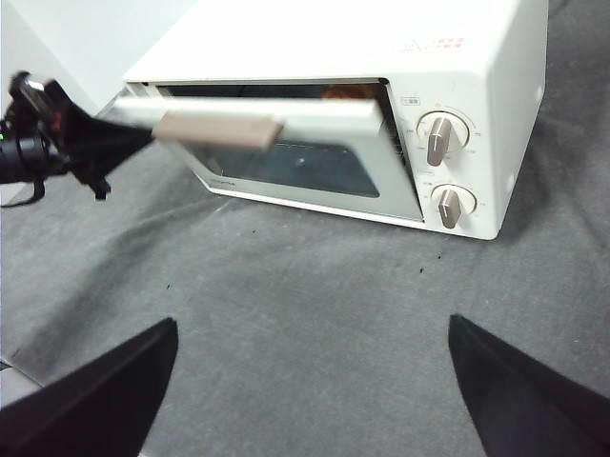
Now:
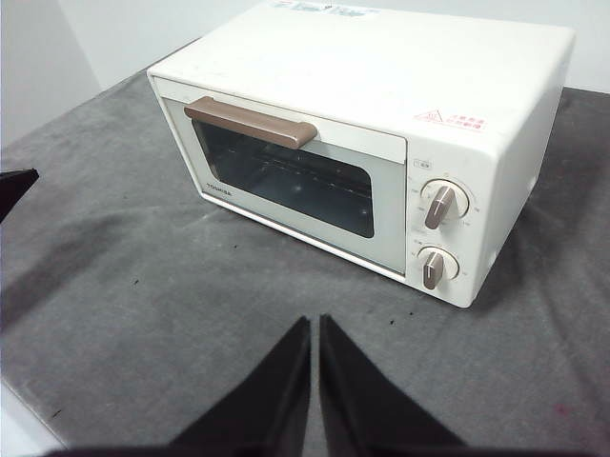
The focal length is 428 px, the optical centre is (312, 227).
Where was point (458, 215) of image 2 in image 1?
[461, 145]
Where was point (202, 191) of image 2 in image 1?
[209, 186]
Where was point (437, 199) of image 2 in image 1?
[433, 133]
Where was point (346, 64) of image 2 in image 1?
[313, 18]
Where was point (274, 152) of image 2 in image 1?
hidden
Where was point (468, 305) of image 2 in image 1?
[495, 235]
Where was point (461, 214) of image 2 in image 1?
[463, 143]
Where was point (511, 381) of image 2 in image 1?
[555, 302]
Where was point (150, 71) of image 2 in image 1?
[126, 79]
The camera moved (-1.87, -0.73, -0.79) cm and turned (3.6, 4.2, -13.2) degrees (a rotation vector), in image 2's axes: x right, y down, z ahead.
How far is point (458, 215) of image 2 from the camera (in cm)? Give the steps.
Match in image 1: (461, 145)
Lens distortion: small
Corrected for the turn = (461, 145) rotated by (-3.6, -4.2, 13.2) degrees = (437, 205)
Parallax in x = 437 - 458 = -21 px
Pixels from centre = 437 - 312 = 125 px
Depth = (focal length * move right - pixels from centre * move ahead) / parallax = (428 * (-1.87) - 125 * (-0.79)) / (-21) = (-800.36 - (-98.75)) / (-21) = -701.61 / (-21) = 33.4 cm
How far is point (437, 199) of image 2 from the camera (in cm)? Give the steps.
Match in image 1: (433, 133)
Lens distortion: small
Corrected for the turn = (433, 133) rotated by (-3.6, -4.2, 13.2) degrees = (414, 188)
Parallax in x = 414 - 437 = -23 px
Pixels from centre = 414 - 312 = 102 px
Depth = (focal length * move right - pixels from centre * move ahead) / parallax = (428 * (-1.87) - 102 * (-0.79)) / (-23) = (-800.36 - (-80.58)) / (-23) = -719.78 / (-23) = 31.3 cm
